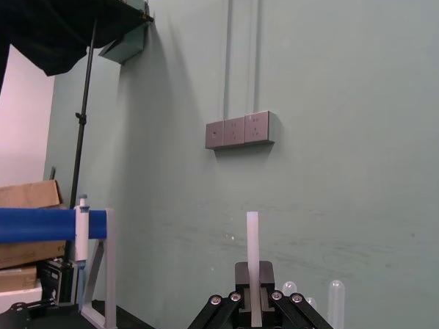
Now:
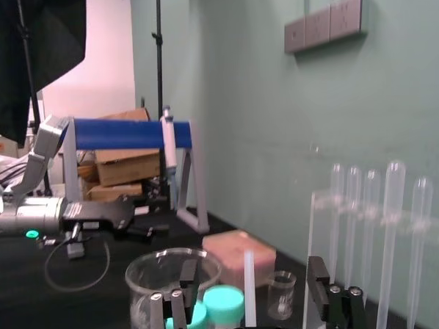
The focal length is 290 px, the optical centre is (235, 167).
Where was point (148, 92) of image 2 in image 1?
[61, 165]
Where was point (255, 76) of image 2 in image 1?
[178, 163]
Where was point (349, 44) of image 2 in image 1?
[260, 148]
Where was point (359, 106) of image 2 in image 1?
[268, 201]
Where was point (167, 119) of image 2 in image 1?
[82, 208]
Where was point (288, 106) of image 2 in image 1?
[207, 195]
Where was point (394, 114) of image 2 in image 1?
[297, 211]
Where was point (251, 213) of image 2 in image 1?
[165, 303]
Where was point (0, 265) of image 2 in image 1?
out of view
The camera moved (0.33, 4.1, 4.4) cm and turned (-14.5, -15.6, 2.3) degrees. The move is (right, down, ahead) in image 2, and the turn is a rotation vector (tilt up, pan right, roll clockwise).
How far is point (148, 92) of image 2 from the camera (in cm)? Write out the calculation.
Same point in image 1: (61, 165)
Lens distortion: small
With the camera's turn undone = (61, 165) rotated by (14.5, 15.6, -2.3) degrees = (151, 99)
Shift in y = 99 - 92 = 7 px, too small to triangulate
Estimated depth ≈ 226.0 cm
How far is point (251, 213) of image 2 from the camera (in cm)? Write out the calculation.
Same point in image 1: (165, 303)
Lens distortion: small
With the camera's turn undone = (165, 303) rotated by (14.5, 15.6, -2.3) degrees = (251, 220)
Shift in y = 220 - 213 = 7 px, too small to triangulate
Estimated depth ≈ 117.1 cm
